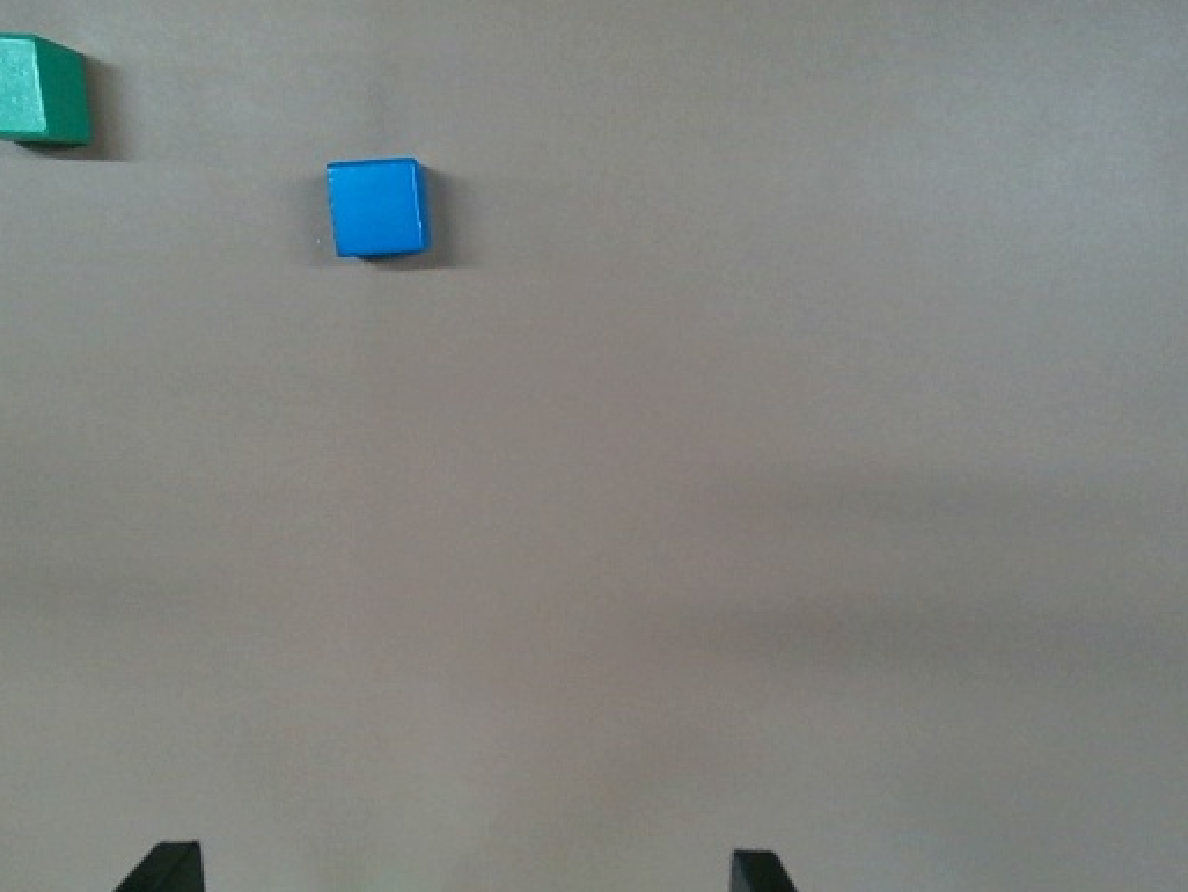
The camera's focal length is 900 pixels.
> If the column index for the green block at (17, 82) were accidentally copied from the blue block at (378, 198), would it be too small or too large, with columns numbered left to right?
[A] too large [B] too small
[A]
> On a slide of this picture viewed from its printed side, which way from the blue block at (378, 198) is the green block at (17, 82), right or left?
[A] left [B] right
[A]
